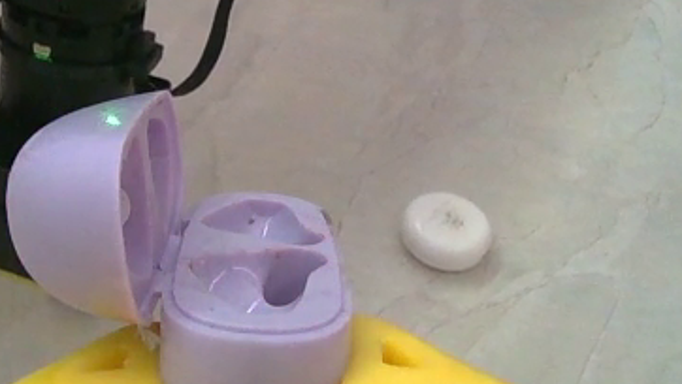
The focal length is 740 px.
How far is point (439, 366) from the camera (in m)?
0.07
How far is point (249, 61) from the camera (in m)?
0.56
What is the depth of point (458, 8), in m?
0.63
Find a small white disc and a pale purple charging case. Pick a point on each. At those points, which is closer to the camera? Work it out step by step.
Small white disc: at (443, 228), depth: about 40.1 cm
Pale purple charging case: at (240, 279), depth: about 7.6 cm
Depths: 7.6 < 40.1
Closer: pale purple charging case
